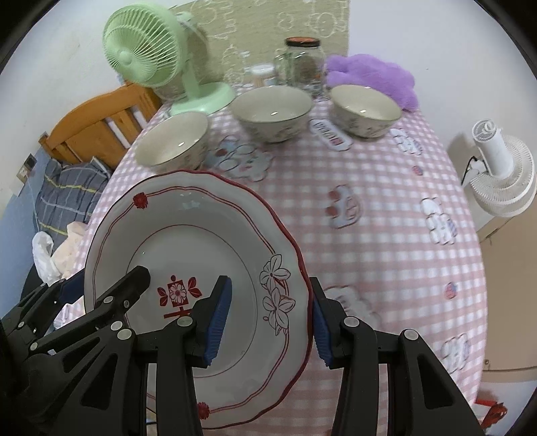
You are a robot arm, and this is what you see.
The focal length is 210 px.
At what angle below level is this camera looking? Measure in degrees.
60
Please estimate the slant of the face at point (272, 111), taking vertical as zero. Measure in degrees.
42
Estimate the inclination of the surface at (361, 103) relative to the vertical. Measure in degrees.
39
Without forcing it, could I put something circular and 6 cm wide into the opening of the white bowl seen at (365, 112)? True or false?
True
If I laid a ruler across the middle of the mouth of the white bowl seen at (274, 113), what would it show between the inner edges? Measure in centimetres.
12
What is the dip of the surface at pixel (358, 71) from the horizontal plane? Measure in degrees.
50
